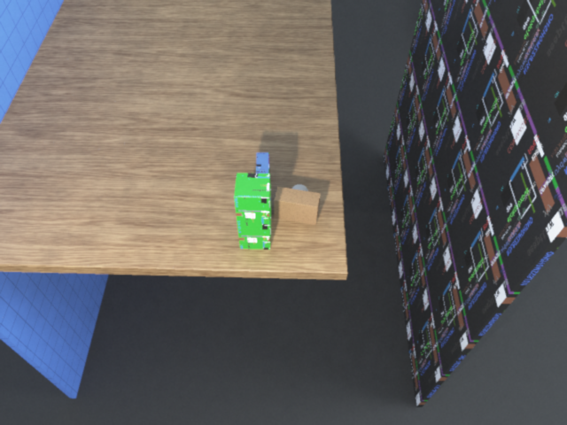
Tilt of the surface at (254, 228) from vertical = 0°
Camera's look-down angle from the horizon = 54°
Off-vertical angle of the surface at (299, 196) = 90°
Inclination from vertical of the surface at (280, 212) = 0°
